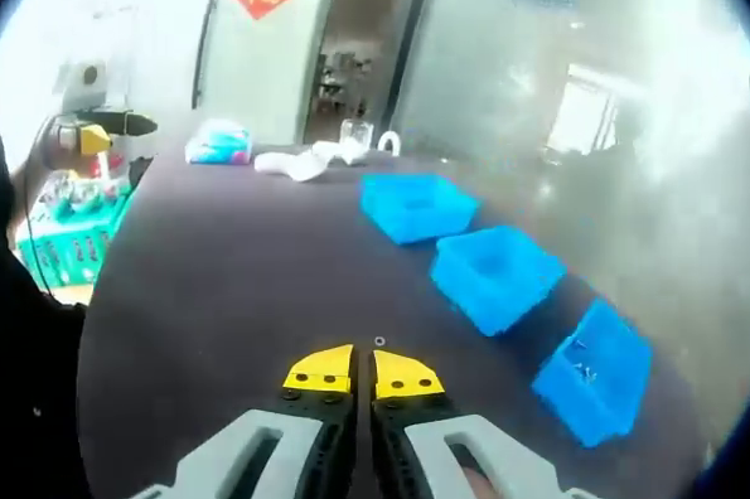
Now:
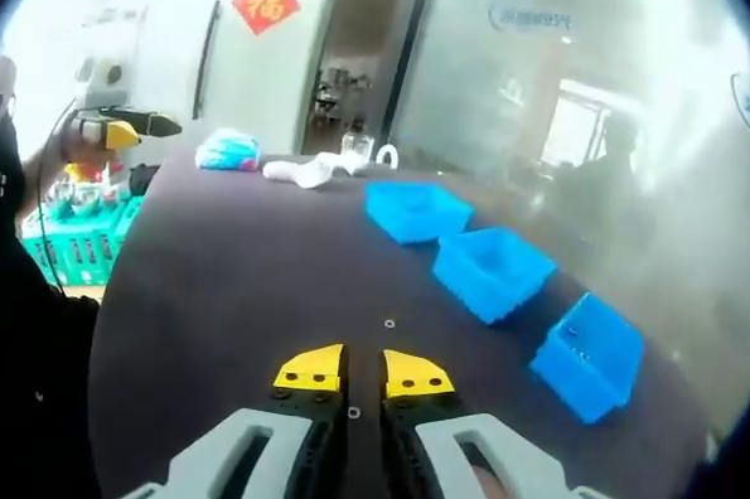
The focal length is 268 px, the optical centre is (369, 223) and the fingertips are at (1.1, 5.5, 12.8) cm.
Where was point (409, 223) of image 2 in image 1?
[407, 222]
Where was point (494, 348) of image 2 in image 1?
[496, 364]
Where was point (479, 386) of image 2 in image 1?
[475, 397]
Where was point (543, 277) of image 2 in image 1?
[551, 284]
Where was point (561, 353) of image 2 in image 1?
[565, 376]
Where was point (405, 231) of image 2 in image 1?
[403, 230]
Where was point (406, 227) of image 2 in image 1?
[405, 226]
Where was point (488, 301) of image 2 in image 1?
[490, 311]
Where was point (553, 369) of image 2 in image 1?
[556, 391]
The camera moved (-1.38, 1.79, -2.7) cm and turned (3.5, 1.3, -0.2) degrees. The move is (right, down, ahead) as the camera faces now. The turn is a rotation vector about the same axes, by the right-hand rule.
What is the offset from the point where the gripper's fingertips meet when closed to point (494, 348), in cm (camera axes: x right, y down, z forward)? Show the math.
Match in image 1: (496, 364)
Lens distortion: too large to triangulate
Depth ≈ 23.1 cm
Right of the camera ≈ 12.8 cm
Down from the camera ≈ 12.8 cm
Offset = (right, down, depth) - fingertips = (12.8, 12.8, 23.1) - (1.1, 5.5, 12.8) = (11.7, 7.3, 10.3) cm
Between the fingers? no
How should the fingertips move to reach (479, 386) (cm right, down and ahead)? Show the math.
Match in image 1: (475, 397)
Lens distortion: too large to triangulate
Depth ≈ 18.8 cm
Right of the camera ≈ 9.6 cm
Down from the camera ≈ 14.2 cm
Offset = (right, down, depth) - fingertips = (9.6, 14.2, 18.8) - (1.1, 5.5, 12.8) = (8.5, 8.7, 6.0) cm
Between the fingers? no
